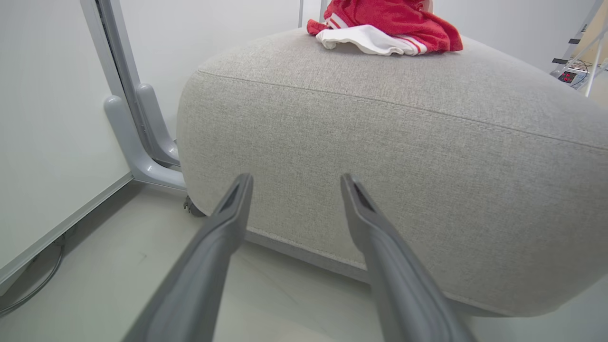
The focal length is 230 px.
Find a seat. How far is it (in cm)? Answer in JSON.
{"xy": [469, 140], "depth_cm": 20.4}
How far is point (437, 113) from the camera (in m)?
0.212
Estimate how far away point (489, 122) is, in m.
0.203
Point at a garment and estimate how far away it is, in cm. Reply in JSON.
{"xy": [412, 33], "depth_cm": 28.2}
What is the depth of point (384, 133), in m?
0.221
